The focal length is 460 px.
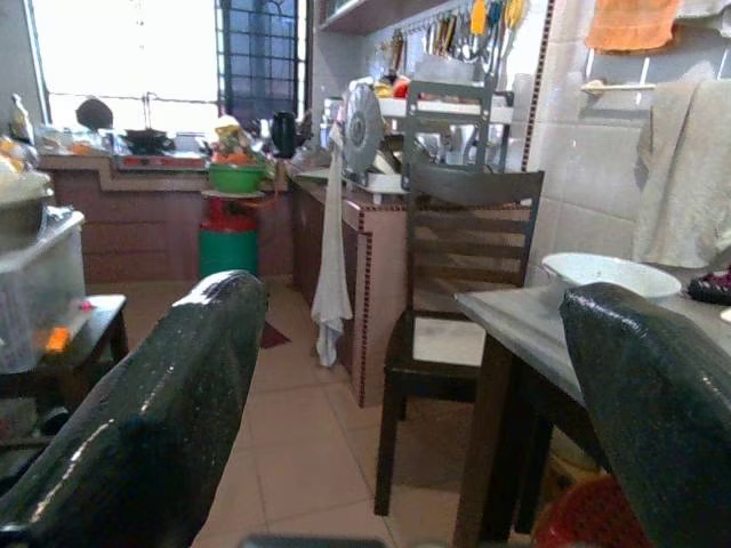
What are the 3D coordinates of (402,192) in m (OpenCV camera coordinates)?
(0.108, -0.218, 1.331)

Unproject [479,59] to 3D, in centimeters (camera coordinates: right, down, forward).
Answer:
(38.2, -69.8, 155.2)

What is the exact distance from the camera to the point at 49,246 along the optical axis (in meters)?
0.977

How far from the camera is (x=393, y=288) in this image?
1402mm

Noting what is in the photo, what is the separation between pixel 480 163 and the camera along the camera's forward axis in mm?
1363

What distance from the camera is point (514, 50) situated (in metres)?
1.450

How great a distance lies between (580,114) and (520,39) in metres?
0.340

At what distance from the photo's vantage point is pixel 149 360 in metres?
0.065

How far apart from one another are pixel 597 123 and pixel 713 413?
1.360 metres

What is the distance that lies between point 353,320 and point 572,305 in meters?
1.487

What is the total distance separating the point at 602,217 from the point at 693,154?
0.950 feet

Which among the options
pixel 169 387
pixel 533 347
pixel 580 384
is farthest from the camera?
pixel 533 347

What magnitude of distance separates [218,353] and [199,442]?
0.013 meters

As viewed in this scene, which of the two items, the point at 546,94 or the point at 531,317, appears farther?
the point at 546,94

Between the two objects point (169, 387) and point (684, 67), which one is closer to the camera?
point (169, 387)

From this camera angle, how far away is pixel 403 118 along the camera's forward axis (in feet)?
4.157

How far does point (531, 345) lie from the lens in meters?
0.536

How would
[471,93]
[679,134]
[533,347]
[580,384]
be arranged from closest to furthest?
[580,384]
[533,347]
[679,134]
[471,93]

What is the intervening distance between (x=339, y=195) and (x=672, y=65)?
904 mm

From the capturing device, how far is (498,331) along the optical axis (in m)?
0.582

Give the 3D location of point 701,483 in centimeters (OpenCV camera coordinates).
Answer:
(4.5, 2.9, 6.2)

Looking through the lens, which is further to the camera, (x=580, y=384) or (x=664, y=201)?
(x=664, y=201)

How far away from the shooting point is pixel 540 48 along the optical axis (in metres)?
1.355
